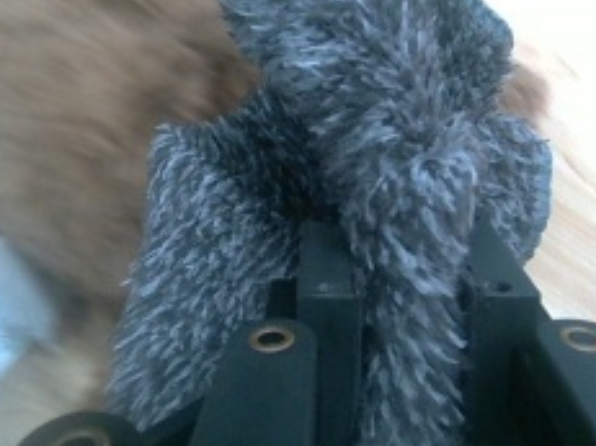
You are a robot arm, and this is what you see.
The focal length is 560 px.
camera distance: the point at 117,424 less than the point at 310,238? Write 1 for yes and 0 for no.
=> 1
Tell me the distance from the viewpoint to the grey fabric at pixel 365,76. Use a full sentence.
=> The grey fabric at pixel 365,76 lies at roughly 91 mm from the camera.
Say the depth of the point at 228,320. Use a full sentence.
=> The range from the camera to the point at 228,320 is 96 mm.
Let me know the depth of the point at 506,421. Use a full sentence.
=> Judging by eye, the point at 506,421 is 77 mm from the camera.
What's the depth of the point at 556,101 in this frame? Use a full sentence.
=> The distance from the camera to the point at 556,101 comes out to 275 mm.
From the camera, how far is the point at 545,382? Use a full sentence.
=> The camera is separated from the point at 545,382 by 66 mm.
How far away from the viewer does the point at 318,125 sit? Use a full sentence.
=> The estimated depth of the point at 318,125 from the camera is 92 mm.
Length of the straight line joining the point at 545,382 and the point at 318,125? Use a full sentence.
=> The distance separating the point at 545,382 and the point at 318,125 is roughly 51 mm.
